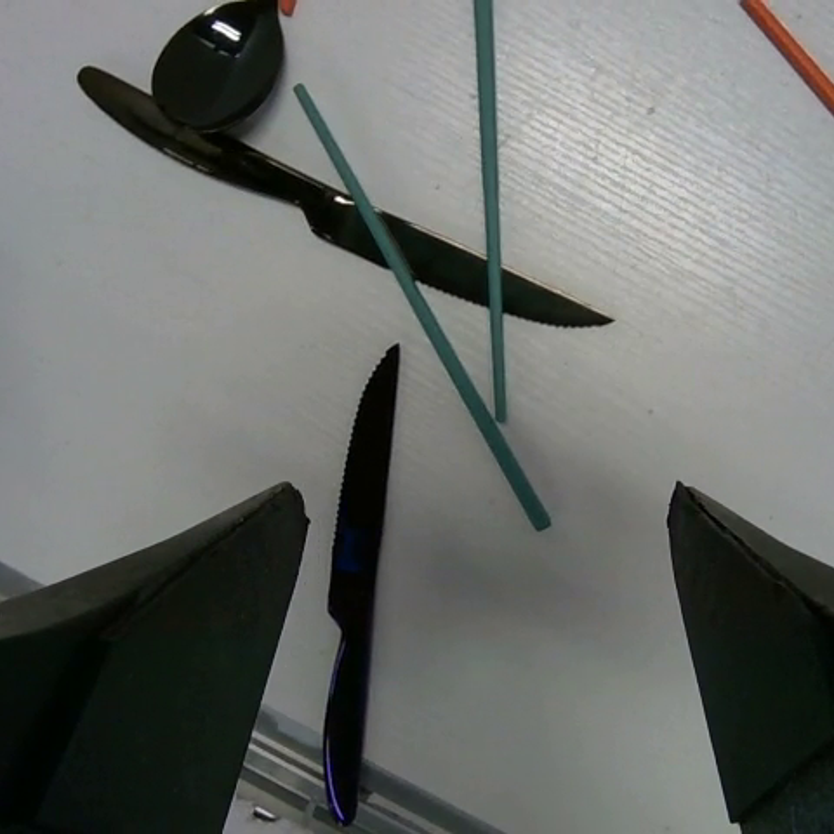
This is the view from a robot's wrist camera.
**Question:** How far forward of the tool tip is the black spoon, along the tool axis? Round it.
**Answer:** 7 in

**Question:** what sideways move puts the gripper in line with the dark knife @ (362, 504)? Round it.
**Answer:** left 2 in

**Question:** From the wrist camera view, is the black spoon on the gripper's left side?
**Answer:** yes

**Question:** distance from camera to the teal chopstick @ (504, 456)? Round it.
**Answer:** 11 in

